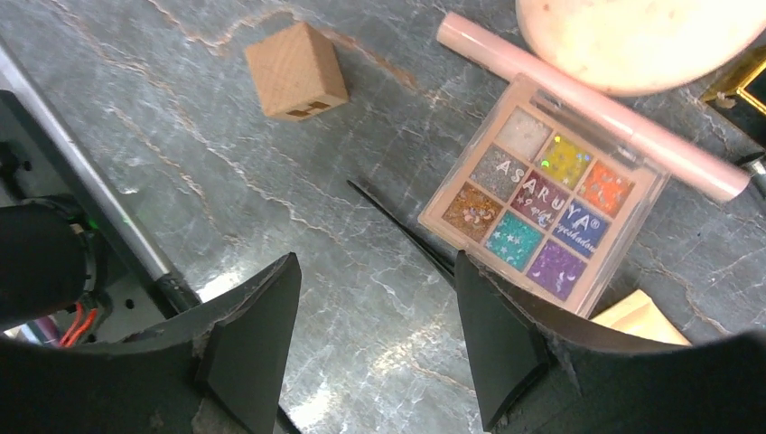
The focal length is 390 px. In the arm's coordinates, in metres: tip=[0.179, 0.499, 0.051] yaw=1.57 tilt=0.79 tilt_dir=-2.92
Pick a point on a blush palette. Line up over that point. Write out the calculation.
Blush palette: pixel (544, 199)
Where the gripper would land: (396, 243)
Gap right in the image ~ 0.062 m
Gap up in the image ~ 0.023 m
Image right, in the arm's axes = (cos(yaw), sin(yaw)) = (cos(1.57), sin(1.57)) = (0.001, 1.000)
Image up, in the arm's axes = (-sin(yaw), cos(yaw)) = (-1.000, 0.001)
Move = gap right * image right + gap up * image up = 0.062 * (0.001, 1.000) + 0.023 * (-1.000, 0.001) = (-0.023, 0.062) m
Goal = tip + move = (0.179, 0.499) + (-0.023, 0.062) = (0.156, 0.561) m
Length of the move = sqrt((-0.023)**2 + 0.062**2) = 0.066 m
Lined up before moving (within 0.02 m)? 0.066 >= 0.02, so no
